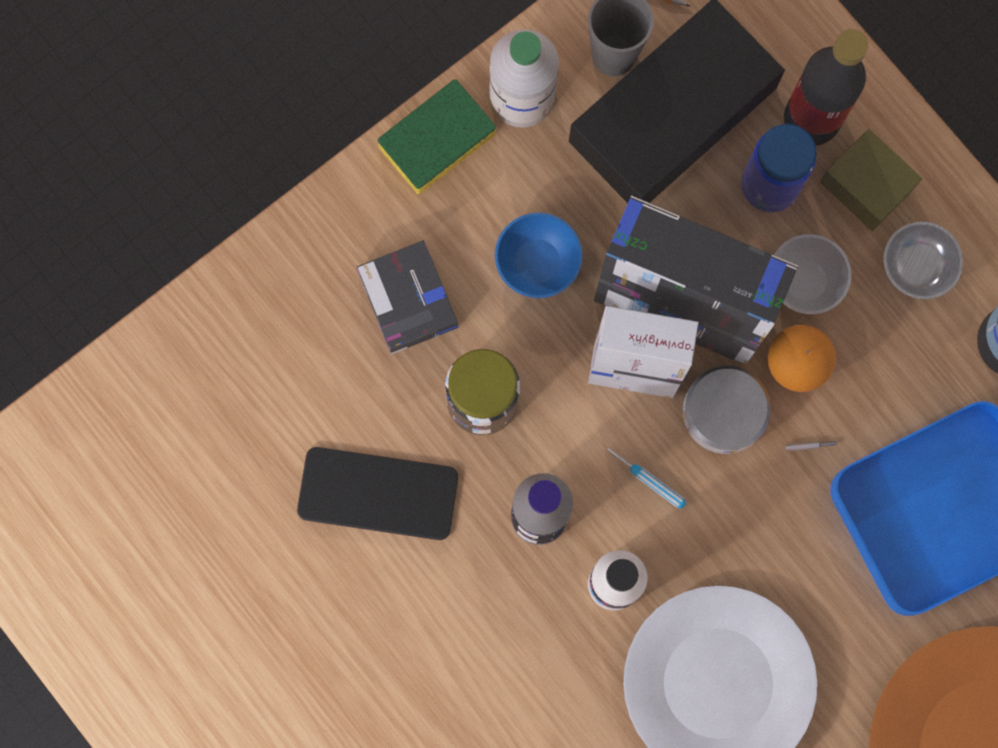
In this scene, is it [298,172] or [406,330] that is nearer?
[406,330]

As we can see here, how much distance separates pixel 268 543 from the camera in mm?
2080

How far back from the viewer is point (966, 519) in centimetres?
208.7

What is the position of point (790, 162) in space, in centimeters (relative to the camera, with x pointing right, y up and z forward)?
(28.1, 20.4, 202.0)

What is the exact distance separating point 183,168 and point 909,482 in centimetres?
127.6

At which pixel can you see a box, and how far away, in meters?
[870, 179], 2.103 meters

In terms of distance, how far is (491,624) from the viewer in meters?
2.07

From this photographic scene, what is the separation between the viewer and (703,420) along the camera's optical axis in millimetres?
2069

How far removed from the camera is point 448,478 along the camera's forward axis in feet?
6.84

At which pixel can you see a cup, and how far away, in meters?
(618, 33), 2.162 meters

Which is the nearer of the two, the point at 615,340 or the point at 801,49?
the point at 615,340

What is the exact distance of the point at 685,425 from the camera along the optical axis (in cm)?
209.6

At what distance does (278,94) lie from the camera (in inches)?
117.02

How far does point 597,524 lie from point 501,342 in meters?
0.21

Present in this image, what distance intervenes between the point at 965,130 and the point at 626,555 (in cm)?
123.7

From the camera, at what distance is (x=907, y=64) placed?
2989mm

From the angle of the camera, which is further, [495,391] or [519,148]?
[519,148]

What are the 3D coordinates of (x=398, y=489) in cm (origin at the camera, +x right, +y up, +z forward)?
(-10.0, -11.5, 208.2)

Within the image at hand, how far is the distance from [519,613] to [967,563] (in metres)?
0.45
